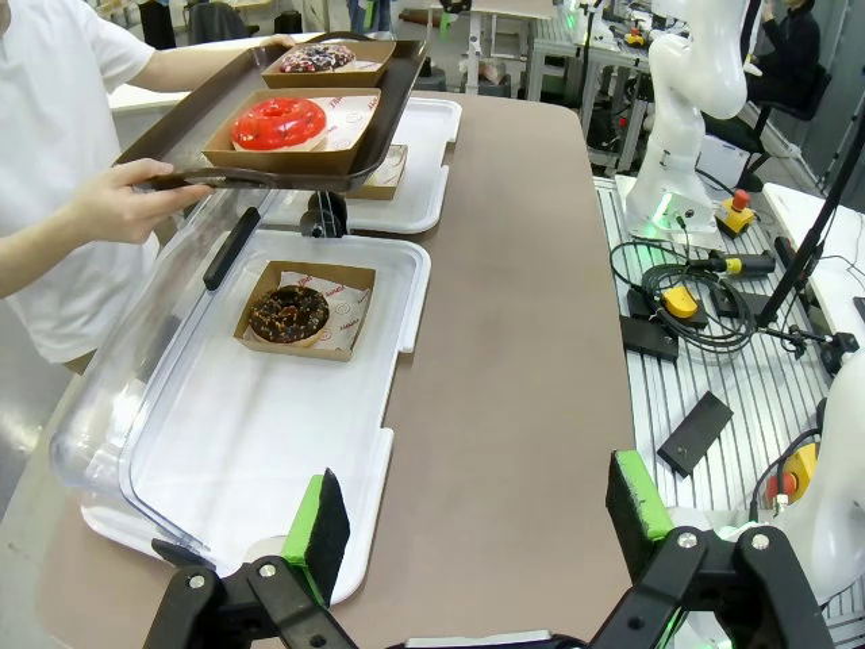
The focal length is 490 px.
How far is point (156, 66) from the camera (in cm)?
58.9
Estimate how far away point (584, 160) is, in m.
0.861
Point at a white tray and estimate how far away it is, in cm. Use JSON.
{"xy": [427, 127], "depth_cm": 89.9}
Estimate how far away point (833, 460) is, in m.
0.306
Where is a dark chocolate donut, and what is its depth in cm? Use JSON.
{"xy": [289, 314], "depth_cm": 55.1}
